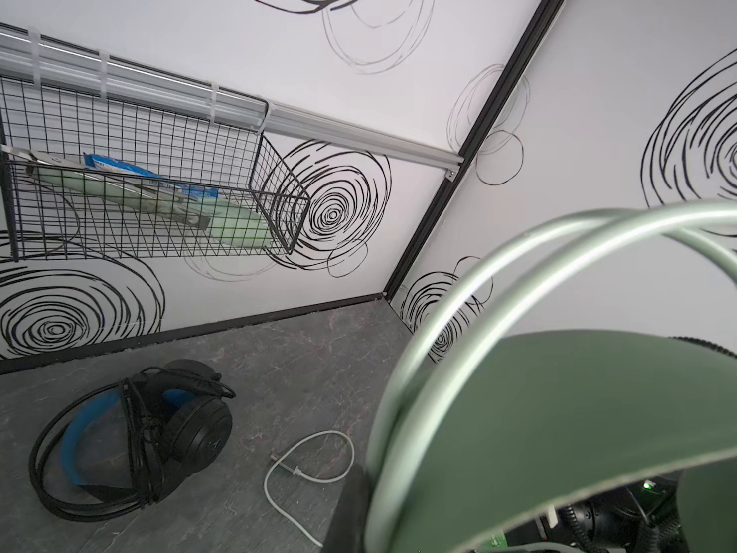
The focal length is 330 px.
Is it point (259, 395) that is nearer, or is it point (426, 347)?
point (426, 347)

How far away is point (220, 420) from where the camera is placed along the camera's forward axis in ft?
1.576

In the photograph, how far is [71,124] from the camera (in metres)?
0.380

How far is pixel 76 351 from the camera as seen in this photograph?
56.9cm

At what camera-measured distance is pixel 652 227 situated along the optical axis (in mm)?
73

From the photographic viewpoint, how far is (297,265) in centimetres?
77.8

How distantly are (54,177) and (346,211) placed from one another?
52.8 centimetres

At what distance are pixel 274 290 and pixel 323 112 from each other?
38.2 cm

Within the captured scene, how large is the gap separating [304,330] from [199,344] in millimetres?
223

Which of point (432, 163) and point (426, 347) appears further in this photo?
point (432, 163)

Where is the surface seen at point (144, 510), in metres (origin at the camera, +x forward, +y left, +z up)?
(0.439, 0.296, -0.289)

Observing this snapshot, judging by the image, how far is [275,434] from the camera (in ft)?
1.906

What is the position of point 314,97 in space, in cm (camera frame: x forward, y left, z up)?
(54.1, 8.6, 26.4)

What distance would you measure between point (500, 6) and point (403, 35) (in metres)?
0.225

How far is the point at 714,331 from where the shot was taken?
53.5 cm

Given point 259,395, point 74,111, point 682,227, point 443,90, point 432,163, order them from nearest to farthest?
1. point 682,227
2. point 74,111
3. point 259,395
4. point 443,90
5. point 432,163

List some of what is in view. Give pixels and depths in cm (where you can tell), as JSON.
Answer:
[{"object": "band", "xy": [91, 435]}, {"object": "black headphones", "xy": [137, 439], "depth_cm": 44.2}]

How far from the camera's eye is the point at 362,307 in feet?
3.057
